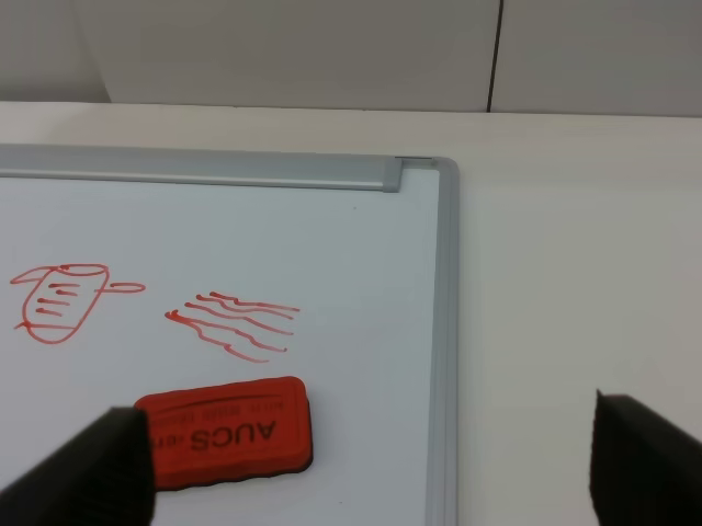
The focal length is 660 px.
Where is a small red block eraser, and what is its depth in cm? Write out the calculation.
Position in the image: (225, 431)
Opposite edges: (218, 385), (232, 481)
Size in pixels = sqrt((232 - 218)^2 + (481 - 385)^2) = 97 px
True size ≈ 5.7 cm
Depth = focal length * true size / size in pixels = 660 * 5.7 / 97 = 38.8 cm
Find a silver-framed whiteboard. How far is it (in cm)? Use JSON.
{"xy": [351, 240], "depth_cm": 53.5}
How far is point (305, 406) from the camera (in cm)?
39.3
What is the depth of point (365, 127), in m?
0.665
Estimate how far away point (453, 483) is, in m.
0.383
